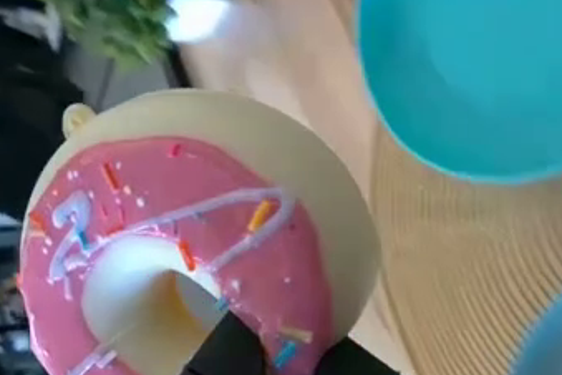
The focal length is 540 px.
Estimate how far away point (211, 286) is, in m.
0.09
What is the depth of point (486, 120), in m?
0.29
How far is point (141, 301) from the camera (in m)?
0.11
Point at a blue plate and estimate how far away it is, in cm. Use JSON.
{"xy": [544, 34], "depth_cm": 26.0}
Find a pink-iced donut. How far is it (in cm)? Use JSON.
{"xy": [193, 189], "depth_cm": 8.7}
